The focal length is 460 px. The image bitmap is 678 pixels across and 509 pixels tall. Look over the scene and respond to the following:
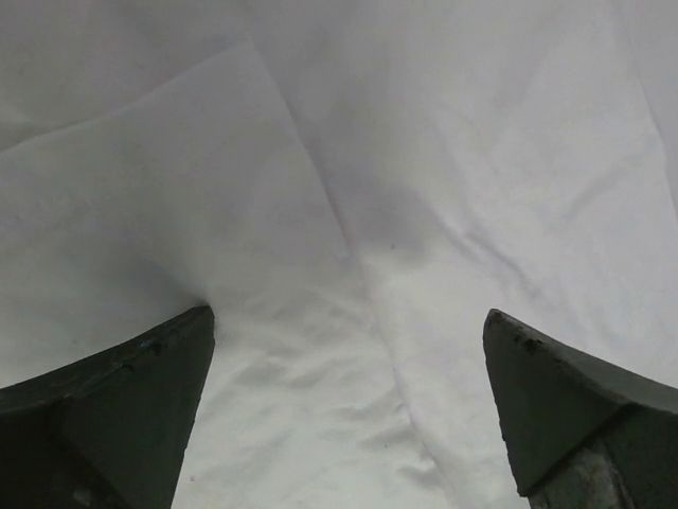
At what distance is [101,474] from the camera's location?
0.281 ft

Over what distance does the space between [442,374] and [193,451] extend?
4.48 inches

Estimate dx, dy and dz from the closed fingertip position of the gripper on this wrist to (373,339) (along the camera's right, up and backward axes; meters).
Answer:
(0.015, -0.016, -0.037)

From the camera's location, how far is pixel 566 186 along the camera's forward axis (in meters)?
0.198

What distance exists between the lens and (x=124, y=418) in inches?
3.72

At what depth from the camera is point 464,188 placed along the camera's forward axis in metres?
0.173

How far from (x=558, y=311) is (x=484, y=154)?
0.361 feet

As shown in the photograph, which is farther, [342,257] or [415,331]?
[415,331]

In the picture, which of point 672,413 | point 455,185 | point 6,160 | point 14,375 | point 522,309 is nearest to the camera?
point 672,413

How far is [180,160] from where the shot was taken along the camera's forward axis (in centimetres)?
12.6

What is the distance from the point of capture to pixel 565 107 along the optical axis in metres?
0.178

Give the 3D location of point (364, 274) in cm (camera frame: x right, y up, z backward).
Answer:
(0.9, -0.7, -17.1)

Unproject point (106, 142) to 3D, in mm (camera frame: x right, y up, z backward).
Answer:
(-60, 29, -117)

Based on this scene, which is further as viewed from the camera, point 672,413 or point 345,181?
point 345,181

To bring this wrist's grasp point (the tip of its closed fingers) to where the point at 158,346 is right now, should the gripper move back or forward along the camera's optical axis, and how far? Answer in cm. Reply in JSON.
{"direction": "back", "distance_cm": 3.9}

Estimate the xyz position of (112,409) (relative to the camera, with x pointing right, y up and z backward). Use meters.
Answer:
(-0.044, -0.030, -0.089)

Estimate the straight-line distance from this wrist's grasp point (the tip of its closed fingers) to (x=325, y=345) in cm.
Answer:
3.2

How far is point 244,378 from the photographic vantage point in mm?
167

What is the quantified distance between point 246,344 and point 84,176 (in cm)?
7.5

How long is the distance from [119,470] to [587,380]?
0.094 metres

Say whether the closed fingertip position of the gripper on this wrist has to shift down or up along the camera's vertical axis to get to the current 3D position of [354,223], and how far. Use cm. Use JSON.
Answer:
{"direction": "up", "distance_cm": 3.0}

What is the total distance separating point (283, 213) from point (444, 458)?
0.179 m

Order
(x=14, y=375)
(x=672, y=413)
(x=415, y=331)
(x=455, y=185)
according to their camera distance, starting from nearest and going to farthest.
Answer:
(x=672, y=413) < (x=14, y=375) < (x=455, y=185) < (x=415, y=331)

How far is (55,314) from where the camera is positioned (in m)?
0.130

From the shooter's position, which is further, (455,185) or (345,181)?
(455,185)

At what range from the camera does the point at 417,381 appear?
210 millimetres

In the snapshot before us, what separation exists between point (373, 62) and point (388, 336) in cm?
10.6
